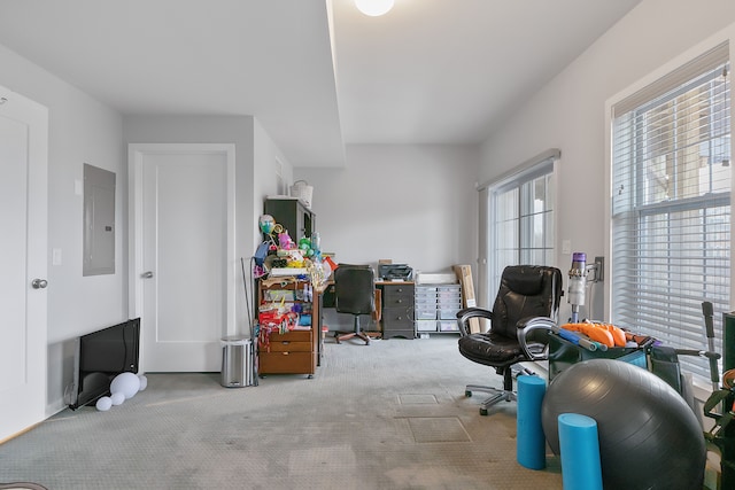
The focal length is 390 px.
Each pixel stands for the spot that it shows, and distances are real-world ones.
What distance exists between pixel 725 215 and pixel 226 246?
11.5ft

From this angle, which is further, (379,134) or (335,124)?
(379,134)

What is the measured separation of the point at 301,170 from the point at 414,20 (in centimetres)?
360

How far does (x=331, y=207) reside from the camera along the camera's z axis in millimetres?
5816

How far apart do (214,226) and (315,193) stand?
2359mm

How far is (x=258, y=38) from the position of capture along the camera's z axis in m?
2.29

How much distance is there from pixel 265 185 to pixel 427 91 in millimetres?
1899

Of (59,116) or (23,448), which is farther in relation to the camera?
(59,116)

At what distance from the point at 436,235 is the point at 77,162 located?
433cm

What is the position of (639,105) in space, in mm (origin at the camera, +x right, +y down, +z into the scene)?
(1676, -865, 2408)

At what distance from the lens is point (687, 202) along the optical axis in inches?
85.1

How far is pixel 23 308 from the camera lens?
98.6 inches

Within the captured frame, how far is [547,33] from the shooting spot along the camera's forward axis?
274cm

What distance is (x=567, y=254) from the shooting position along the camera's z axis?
3.26m

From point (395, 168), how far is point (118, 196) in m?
3.59

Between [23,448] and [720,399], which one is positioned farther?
[23,448]

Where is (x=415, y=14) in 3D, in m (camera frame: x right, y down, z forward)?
(0.31, -1.49, 2.51)

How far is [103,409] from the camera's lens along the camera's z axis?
282 cm

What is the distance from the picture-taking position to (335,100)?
3262 millimetres

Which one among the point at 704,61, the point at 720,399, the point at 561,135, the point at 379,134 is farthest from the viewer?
the point at 379,134

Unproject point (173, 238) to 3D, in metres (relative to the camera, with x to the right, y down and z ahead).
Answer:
(-1.81, -0.06, 3.65)

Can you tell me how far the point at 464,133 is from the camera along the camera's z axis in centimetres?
525

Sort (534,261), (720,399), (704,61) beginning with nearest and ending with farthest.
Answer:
(720,399) → (704,61) → (534,261)
